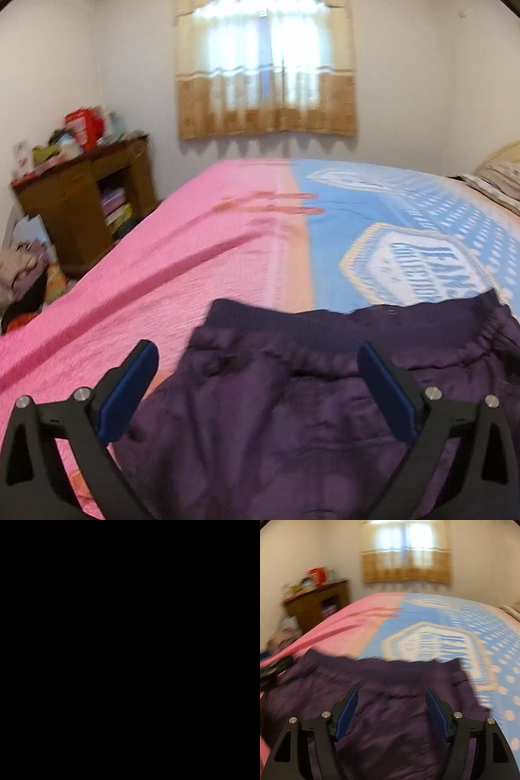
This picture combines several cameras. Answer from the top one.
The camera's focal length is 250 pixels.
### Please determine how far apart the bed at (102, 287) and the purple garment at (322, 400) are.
around 1.1 ft

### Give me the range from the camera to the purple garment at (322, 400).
around 0.5 ft

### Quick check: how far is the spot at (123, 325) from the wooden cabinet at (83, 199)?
around 4.3 ft

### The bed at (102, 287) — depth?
around 1.0 ft

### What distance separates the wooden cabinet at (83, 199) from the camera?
around 3.7 ft

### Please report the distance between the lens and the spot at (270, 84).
around 4.9 ft

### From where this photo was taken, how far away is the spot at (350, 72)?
around 4.5 ft

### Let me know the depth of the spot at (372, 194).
around 2.2 ft

